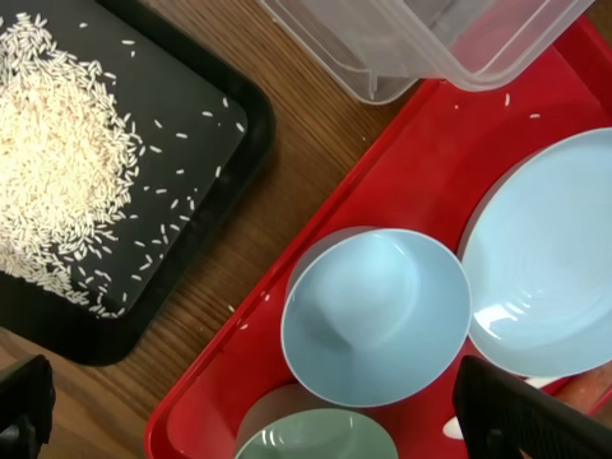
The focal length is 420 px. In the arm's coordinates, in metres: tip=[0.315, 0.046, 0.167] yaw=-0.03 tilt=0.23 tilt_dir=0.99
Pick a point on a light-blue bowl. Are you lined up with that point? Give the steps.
Light-blue bowl: pixel (376, 318)
Where the gripper would land: (222, 217)
Gap right in the image ~ 0.110 m
Gap up in the image ~ -0.080 m
Image right, in the arm's axes = (cos(yaw), sin(yaw)) = (cos(-0.03), sin(-0.03)) = (1.000, -0.030)
Image up, in the arm's axes = (-sin(yaw), cos(yaw)) = (0.030, 1.000)
Move = gap right * image right + gap up * image up = 0.110 * (1.000, -0.030) + (-0.080) * (0.030, 1.000) = (0.108, -0.083) m
New position = tip + move = (0.315, 0.046) + (0.108, -0.083) = (0.423, -0.037) m
Distance to move = sqrt(0.108**2 + (-0.083)**2) = 0.136 m
Lined up (within 0.02 m)? 0.136 >= 0.02, so no
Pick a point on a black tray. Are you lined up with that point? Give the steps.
Black tray: pixel (175, 78)
Where the gripper would land: (222, 217)
Gap right in the image ~ -0.027 m
Gap up in the image ~ 0.080 m
Image right, in the arm's axes = (cos(yaw), sin(yaw)) = (cos(-0.03), sin(-0.03)) = (1.000, -0.030)
Image up, in the arm's axes = (-sin(yaw), cos(yaw)) = (0.030, 1.000)
Move = gap right * image right + gap up * image up = -0.027 * (1.000, -0.030) + 0.080 * (0.030, 1.000) = (-0.025, 0.081) m
New position = tip + move = (0.315, 0.046) + (-0.025, 0.081) = (0.290, 0.127) m
Distance to move = sqrt((-0.025)**2 + 0.081**2) = 0.085 m
Lined up (within 0.02 m)? 0.085 >= 0.02, so no
